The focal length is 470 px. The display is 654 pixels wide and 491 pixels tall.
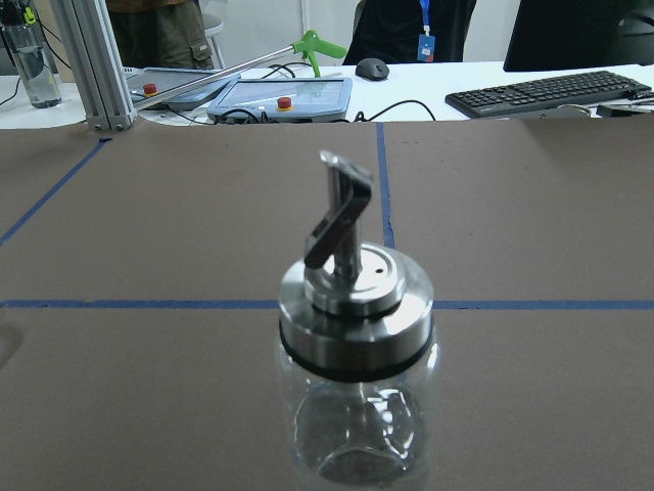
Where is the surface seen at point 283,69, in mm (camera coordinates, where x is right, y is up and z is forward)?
(-120, 469, 1269)

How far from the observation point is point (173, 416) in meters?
0.31

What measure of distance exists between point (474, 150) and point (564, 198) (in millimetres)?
144

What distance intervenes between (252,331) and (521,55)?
0.64 m

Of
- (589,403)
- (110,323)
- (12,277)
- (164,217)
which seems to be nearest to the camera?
(589,403)

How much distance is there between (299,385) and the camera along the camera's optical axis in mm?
158

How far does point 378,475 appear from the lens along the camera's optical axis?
169 mm

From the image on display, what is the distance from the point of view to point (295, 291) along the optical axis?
0.16 meters

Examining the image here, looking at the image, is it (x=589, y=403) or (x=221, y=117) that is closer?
(x=589, y=403)

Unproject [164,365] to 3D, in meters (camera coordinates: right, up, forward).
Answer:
(-0.119, -0.088, 0.343)

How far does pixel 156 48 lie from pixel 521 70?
1.36m

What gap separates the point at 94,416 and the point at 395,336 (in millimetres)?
256

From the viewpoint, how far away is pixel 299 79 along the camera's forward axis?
3.759ft

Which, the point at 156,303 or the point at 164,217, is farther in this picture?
the point at 164,217

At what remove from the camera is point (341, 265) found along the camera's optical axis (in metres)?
0.15

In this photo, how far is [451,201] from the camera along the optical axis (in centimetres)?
51.7

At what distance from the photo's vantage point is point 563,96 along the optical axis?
1.00m

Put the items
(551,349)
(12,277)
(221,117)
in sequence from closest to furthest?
1. (551,349)
2. (12,277)
3. (221,117)

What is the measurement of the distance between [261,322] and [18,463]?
0.578ft

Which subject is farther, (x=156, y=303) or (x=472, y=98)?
(x=472, y=98)

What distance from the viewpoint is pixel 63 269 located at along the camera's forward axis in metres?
0.44

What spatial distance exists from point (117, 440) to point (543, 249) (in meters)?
0.38

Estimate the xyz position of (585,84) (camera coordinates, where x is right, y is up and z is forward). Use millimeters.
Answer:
(580, 361, 1066)
